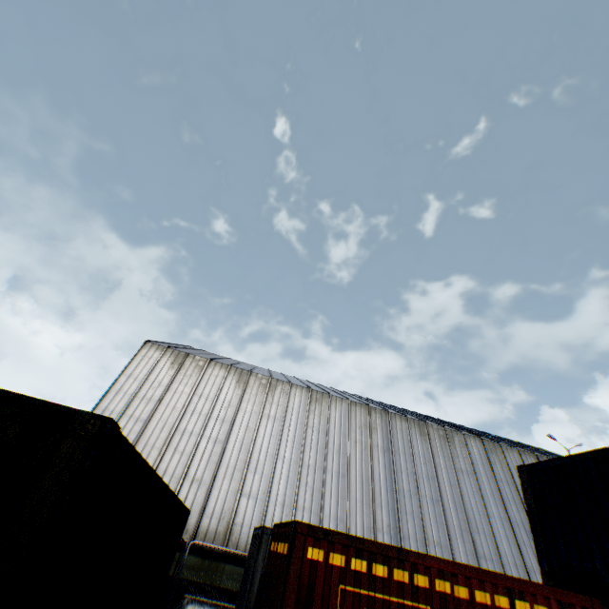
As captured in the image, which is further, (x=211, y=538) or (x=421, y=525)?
(x=421, y=525)

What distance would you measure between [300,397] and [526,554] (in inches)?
598

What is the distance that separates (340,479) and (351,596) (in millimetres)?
12314

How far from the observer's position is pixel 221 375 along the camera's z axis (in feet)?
65.7

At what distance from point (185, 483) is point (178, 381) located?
5981 mm

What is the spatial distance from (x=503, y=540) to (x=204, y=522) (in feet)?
53.9

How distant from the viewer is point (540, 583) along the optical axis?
6539 millimetres

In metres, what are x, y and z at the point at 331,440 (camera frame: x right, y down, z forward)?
(1.67, 8.36, 18.77)

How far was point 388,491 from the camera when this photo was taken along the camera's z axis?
17391 mm

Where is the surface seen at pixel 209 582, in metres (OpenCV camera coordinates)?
(-3.95, 11.62, 12.71)

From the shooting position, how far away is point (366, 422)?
20.4 m

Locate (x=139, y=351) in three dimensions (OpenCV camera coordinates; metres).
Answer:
(-10.65, 3.04, 19.64)

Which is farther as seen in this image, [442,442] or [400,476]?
[442,442]

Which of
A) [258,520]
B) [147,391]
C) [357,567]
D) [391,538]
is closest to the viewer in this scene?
[357,567]

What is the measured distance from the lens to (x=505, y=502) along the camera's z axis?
18.9m

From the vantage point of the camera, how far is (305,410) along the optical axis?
19.8m

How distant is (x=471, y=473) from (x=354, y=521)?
918 centimetres

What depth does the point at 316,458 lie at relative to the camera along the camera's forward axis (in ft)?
57.9

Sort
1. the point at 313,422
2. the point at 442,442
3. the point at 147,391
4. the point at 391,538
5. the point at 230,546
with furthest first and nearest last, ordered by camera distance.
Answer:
the point at 442,442 → the point at 313,422 → the point at 147,391 → the point at 391,538 → the point at 230,546

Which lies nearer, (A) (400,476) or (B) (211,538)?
(B) (211,538)

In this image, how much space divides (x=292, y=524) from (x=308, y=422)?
1336 cm

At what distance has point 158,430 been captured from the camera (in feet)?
53.8

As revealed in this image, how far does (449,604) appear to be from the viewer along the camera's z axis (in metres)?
5.96
